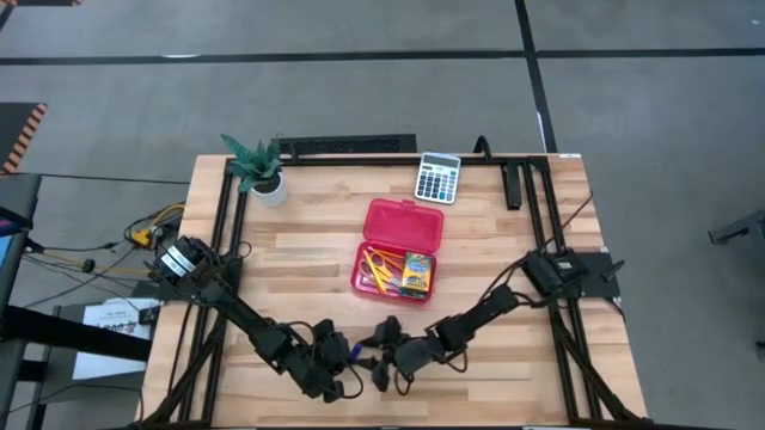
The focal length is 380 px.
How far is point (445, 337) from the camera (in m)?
0.83
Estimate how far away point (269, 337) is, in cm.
75.8
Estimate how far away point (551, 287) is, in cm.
67.8
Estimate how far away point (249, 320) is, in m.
0.72
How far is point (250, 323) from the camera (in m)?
0.72
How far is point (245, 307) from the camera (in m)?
0.70
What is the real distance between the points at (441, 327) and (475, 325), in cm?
9.2
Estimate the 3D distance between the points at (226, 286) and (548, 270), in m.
0.57
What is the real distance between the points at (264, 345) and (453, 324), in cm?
39.0
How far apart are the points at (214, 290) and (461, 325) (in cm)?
48.8
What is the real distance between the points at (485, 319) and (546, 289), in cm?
13.1
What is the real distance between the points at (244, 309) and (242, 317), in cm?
1.4
